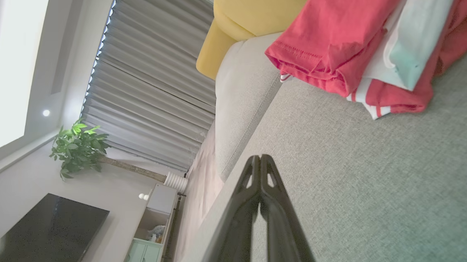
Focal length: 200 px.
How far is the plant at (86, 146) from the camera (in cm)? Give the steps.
Actual size ~ 70.5 cm
Opposite edges: (61, 160), (107, 135)
Apparent size = sqrt((107 - 61)**2 + (160 - 135)**2) = 52 px
Depth = focal length * actual size / apparent size = 200 * 70.5 / 52 = 271.2 cm
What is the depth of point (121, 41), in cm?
306.8
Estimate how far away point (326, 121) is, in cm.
21.2
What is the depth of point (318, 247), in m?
0.16
